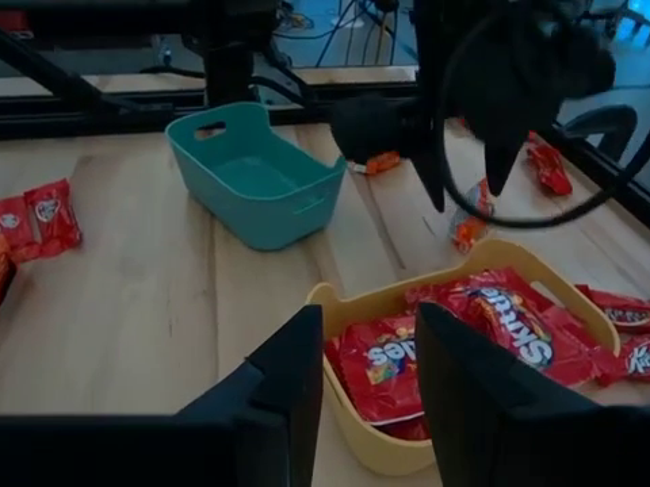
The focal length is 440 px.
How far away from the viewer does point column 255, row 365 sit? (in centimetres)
7.3 cm

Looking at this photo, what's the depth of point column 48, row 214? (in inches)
13.7 in

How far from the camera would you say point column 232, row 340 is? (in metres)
0.287 m

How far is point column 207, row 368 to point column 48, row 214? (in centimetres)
19.8 cm

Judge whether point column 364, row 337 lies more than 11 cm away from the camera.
yep

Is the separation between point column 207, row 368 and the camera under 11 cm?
nope

